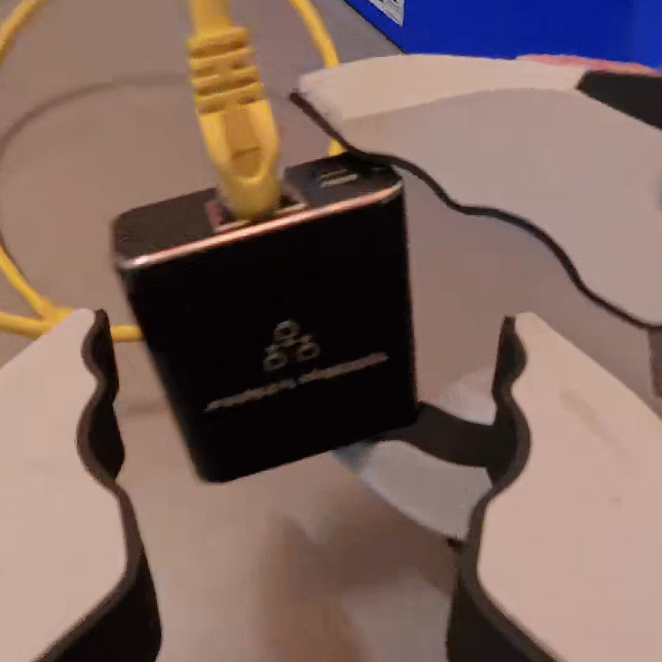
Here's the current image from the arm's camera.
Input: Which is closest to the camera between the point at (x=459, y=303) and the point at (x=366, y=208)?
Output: the point at (x=366, y=208)
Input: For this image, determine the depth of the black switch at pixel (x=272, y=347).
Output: ~5in
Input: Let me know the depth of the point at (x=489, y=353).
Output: ~11in
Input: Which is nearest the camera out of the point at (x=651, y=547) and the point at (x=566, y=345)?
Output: the point at (x=651, y=547)
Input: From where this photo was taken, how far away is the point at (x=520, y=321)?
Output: ~5in
